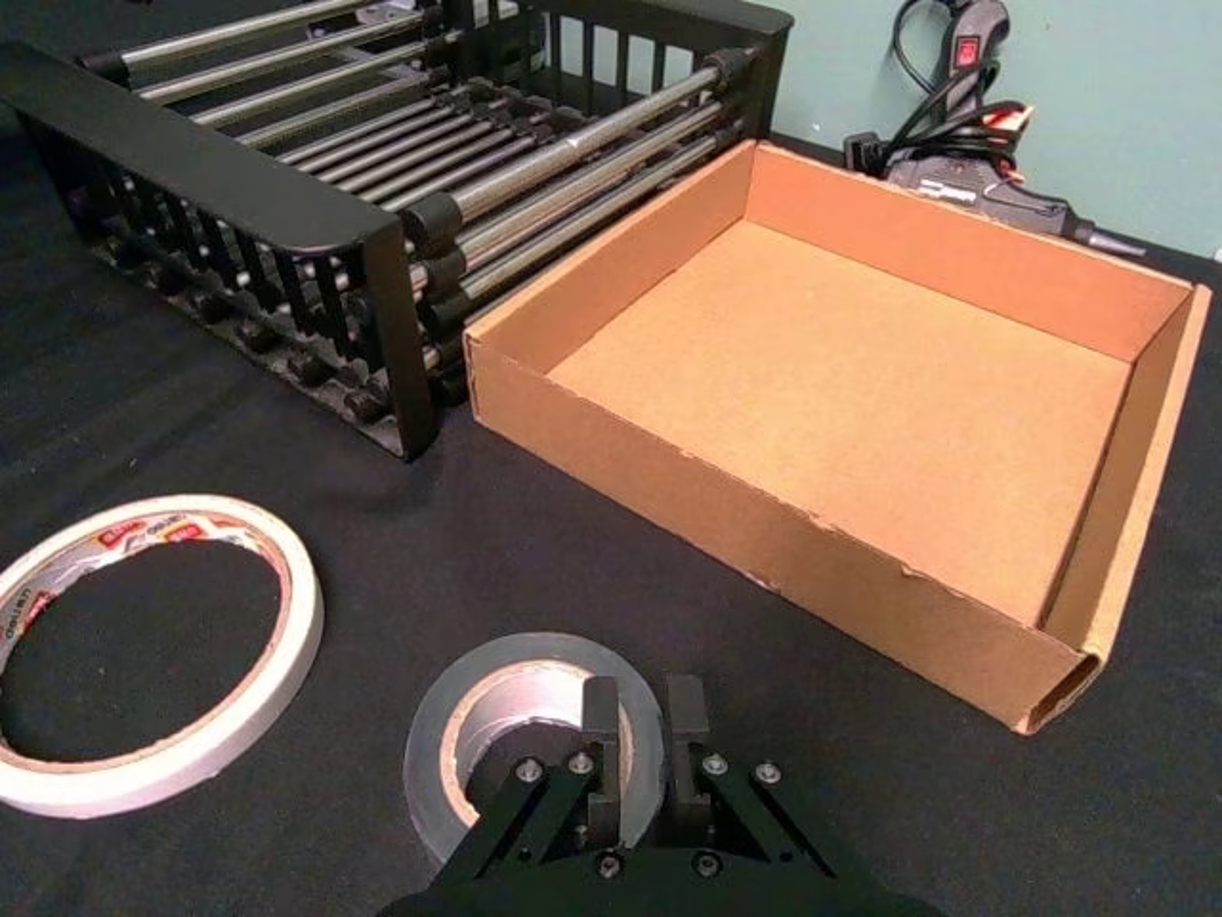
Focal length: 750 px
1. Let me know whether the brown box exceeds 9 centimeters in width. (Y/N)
Y
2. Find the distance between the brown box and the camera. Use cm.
29.2 centimeters
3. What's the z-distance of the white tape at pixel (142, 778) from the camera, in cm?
17.4 centimeters
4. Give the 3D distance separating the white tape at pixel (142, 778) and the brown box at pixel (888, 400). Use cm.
26.6 centimeters
